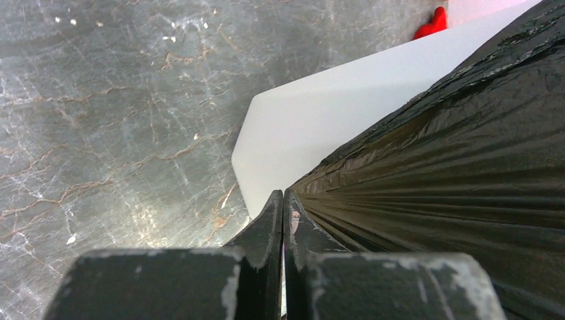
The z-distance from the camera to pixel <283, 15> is 29 centimetres.
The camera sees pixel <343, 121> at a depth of 18 centimetres.
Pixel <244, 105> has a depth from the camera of 26 centimetres.
